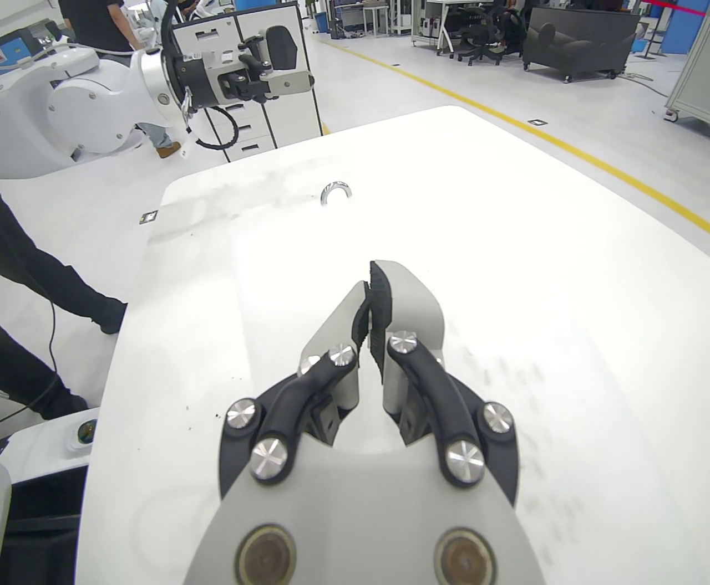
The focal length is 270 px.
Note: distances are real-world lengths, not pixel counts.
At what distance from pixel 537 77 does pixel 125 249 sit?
443.0 cm

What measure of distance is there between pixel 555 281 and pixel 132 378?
409 mm

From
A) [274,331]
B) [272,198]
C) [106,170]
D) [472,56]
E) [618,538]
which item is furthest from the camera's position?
[472,56]

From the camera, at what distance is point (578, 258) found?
0.254 meters

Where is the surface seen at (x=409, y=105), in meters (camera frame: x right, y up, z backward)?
(0.486, 1.758, -2.603)

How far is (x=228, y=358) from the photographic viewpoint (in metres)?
0.236

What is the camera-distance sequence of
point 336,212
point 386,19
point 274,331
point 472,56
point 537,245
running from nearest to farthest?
point 274,331 → point 537,245 → point 336,212 → point 472,56 → point 386,19

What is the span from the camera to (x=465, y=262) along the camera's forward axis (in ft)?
0.883

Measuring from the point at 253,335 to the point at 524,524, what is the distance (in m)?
0.238

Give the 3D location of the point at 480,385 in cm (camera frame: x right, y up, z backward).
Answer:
(8.6, -7.6, -18.9)

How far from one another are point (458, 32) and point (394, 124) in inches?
185.36

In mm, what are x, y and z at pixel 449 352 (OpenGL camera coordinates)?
(71, -57, -209)

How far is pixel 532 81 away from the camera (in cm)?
285.3

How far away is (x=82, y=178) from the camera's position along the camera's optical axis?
8.739 feet

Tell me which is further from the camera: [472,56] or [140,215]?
[472,56]

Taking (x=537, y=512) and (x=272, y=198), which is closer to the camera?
(x=537, y=512)

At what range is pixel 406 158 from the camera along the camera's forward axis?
1.416 feet

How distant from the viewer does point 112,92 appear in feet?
0.814

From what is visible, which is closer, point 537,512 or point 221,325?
point 537,512

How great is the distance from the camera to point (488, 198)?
1.100ft

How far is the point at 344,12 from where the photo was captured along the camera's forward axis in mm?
4899

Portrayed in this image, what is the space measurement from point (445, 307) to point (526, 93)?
11.437 ft

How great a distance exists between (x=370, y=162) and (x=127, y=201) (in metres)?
2.537
